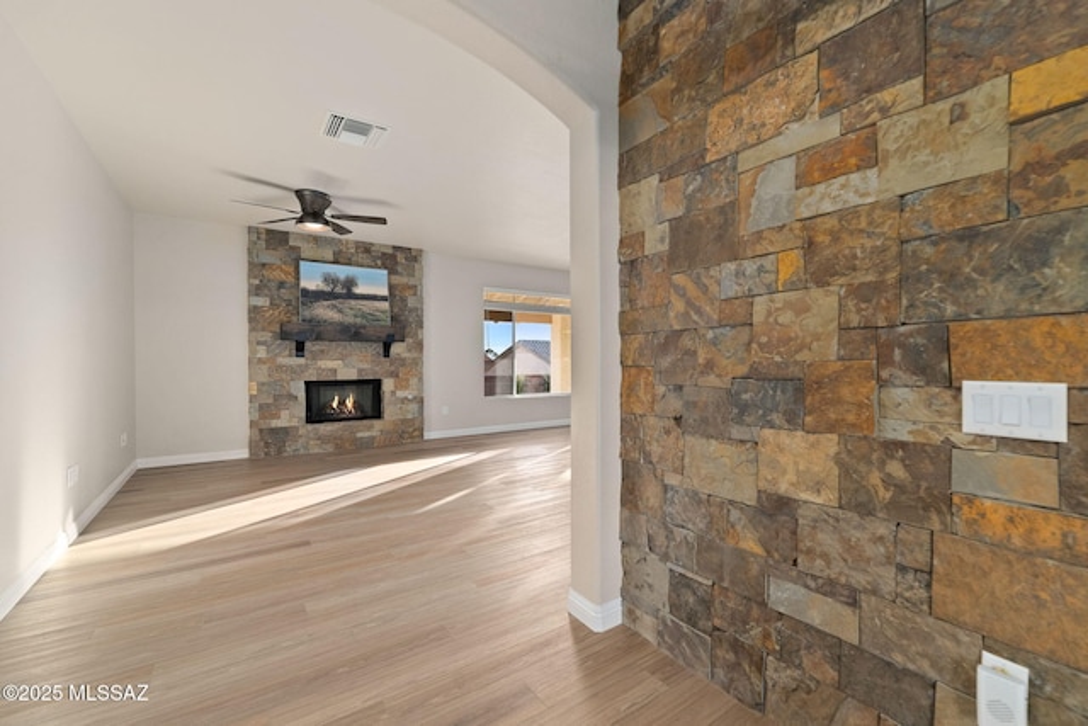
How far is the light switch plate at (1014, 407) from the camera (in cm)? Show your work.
Edges: (961, 410), (1067, 413)
Real size ≈ 21.9 cm
Size in the image = √((1067 − 961)² + (413 − 410)²) = 106 px
Focal length ≈ 440 px
Distance = focal length × real size ÷ size in the image = 440 × 21.9 ÷ 106 = 90.9 cm
